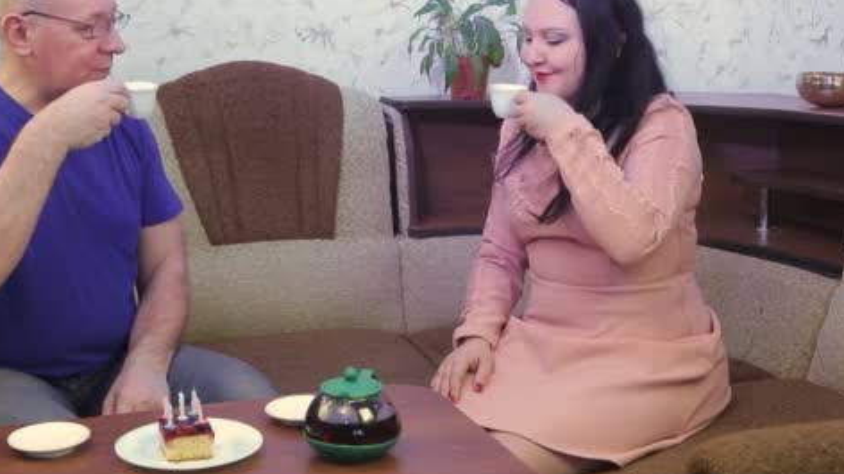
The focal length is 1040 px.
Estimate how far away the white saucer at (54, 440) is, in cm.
131.8
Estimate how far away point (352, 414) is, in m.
1.271
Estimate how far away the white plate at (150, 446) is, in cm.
131.4
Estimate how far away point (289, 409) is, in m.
1.425
